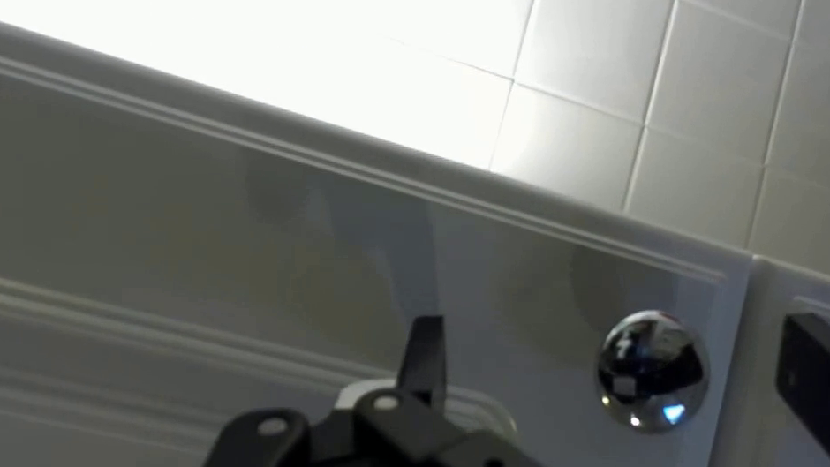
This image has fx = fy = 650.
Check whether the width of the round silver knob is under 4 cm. Yep.
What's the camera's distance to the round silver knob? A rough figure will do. About 17 cm.
